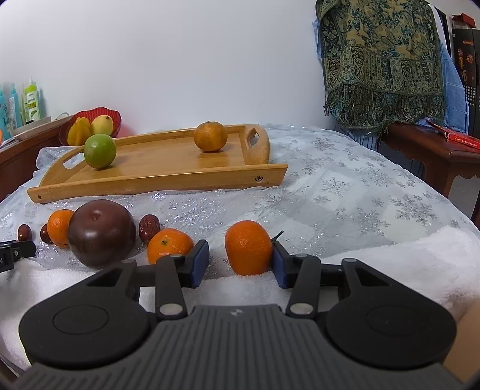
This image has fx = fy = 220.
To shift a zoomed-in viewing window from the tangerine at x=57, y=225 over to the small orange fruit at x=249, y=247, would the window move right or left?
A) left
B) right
B) right
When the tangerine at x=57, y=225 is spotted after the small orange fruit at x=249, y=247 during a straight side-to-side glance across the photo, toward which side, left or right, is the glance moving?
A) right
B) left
B) left
